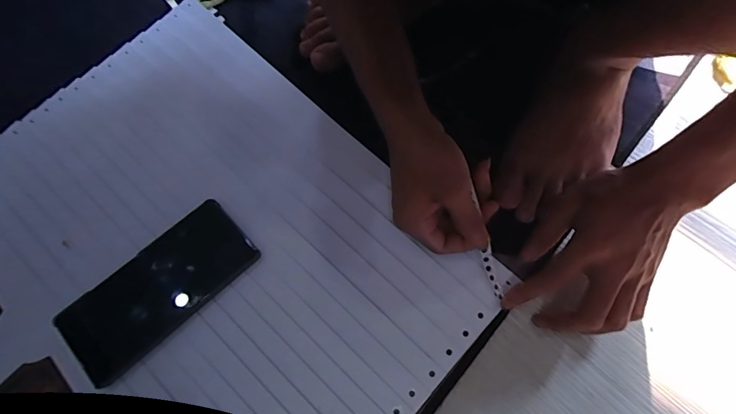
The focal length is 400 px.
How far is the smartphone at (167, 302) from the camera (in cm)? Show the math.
Edges: (75, 357), (241, 229)
Physical size across the view: about 18.7 cm
Size in the image = sqrt((241 - 75)^2 + (357 - 229)^2) = 210 px
Distance from the camera = focal length * physical size / size in the image = 400 * 18.7 / 210 = 35.6 cm
